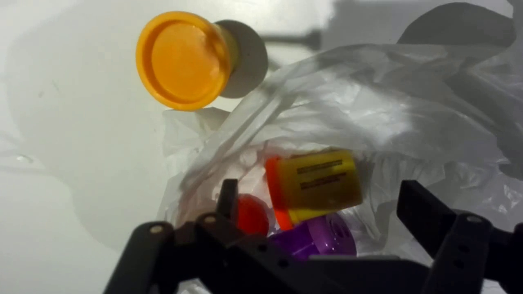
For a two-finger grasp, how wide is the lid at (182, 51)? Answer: Somewhere near 2.0 inches.
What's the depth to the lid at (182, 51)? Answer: Estimated at 6.2 inches.
